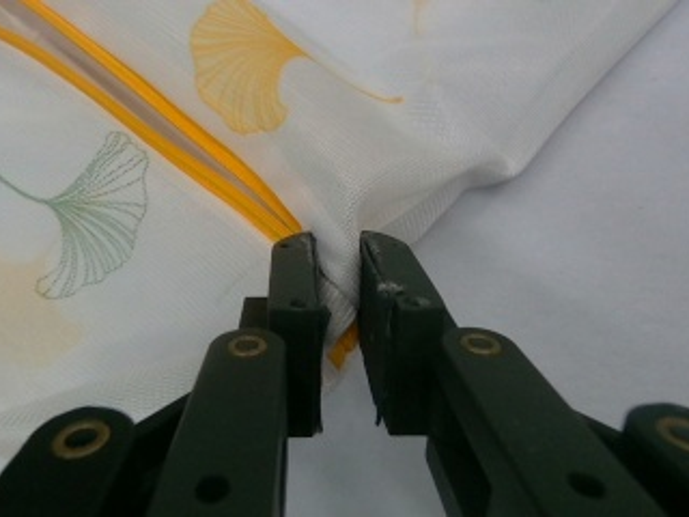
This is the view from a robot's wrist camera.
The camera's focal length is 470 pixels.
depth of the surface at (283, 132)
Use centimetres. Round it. 14
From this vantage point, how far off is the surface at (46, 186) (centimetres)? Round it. 17
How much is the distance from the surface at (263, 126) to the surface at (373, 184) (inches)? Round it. 2
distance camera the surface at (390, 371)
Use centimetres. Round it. 8
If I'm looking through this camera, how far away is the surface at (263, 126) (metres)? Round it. 0.15
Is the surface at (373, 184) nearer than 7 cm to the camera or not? no
